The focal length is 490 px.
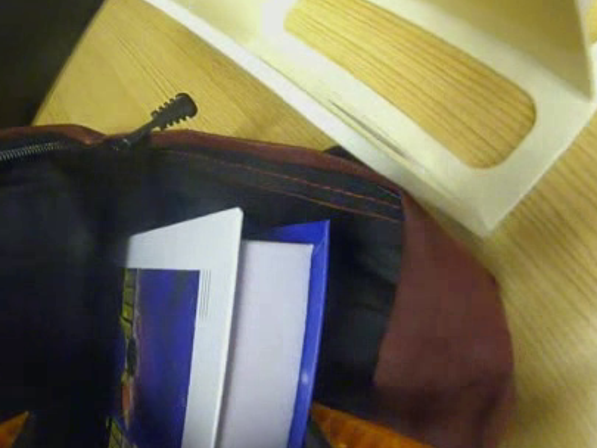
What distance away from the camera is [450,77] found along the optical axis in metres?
0.229

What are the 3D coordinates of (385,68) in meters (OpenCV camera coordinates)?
(0.054, -0.097, 0.254)

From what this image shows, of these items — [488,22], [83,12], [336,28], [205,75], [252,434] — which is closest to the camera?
[252,434]

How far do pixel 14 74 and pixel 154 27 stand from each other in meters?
0.199

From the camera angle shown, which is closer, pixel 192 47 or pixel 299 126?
pixel 299 126

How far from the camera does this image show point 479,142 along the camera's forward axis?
22.0cm

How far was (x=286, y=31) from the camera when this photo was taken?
0.293 meters

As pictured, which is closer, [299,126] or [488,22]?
[488,22]

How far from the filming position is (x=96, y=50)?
45.3 centimetres

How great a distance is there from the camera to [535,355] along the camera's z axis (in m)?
0.192

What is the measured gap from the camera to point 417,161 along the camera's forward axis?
0.780 ft

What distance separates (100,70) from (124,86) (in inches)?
2.42

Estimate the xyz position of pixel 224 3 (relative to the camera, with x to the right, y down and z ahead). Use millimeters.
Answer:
(-38, -161, 275)

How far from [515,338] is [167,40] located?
371 millimetres

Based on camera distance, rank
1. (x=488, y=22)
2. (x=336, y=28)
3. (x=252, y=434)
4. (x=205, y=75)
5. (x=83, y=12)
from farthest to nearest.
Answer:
(x=83, y=12), (x=205, y=75), (x=336, y=28), (x=488, y=22), (x=252, y=434)

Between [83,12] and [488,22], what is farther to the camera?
[83,12]

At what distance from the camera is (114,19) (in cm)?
44.4

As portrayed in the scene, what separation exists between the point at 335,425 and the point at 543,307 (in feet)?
0.403

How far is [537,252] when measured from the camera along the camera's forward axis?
0.200 meters

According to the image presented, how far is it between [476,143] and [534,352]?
4.45 inches

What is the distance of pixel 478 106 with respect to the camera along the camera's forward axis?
8.69 inches

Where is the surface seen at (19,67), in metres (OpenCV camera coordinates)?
(-0.309, -0.212, 0.449)

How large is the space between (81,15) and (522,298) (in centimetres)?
52.9
